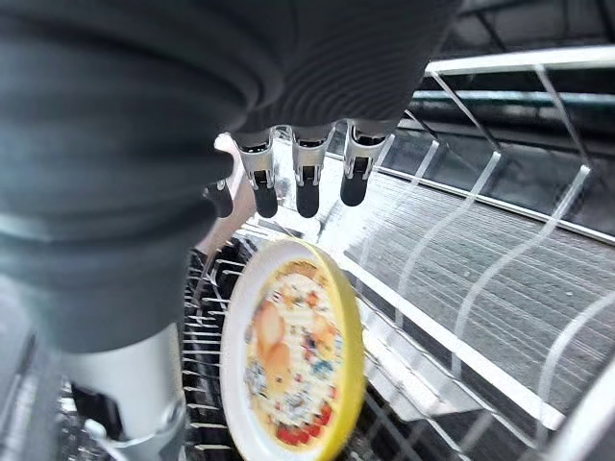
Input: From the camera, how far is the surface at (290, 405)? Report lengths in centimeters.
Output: The depth is 24.9 centimeters.
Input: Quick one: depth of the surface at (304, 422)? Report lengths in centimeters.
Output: Close to 23.5 centimeters.
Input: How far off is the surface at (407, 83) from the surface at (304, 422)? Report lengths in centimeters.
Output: Looks like 23.7 centimeters.
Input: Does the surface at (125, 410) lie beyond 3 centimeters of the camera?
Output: Yes
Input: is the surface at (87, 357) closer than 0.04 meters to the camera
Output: No
